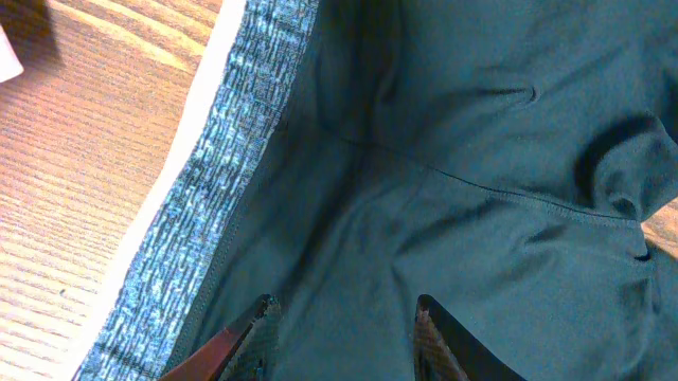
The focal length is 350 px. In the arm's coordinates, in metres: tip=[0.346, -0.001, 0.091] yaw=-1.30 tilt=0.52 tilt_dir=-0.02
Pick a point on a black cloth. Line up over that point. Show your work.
Black cloth: at (467, 173)
Spot straight below the gripper: (310, 257)
Error right in the picture ≈ 0.095 m
Error up in the picture ≈ 0.049 m
Picture right, in the arm's axes = (cos(yaw), sin(yaw)) = (cos(-1.30), sin(-1.30)) = (0.267, -0.964)
Picture up, in the arm's axes = (-sin(yaw), cos(yaw)) = (0.964, 0.267)
Move = error right × picture right + error up × picture up = 0.095 × (0.267, -0.964) + 0.049 × (0.964, 0.267) = (0.073, -0.078) m
New position = tip + move = (0.346, -0.001) + (0.073, -0.078) = (0.419, -0.079) m
Length of the move = √(0.073² + (-0.078)²) = 0.107 m
Lined up before moving (within 0.02 m)? 0.107 ≥ 0.02, so no
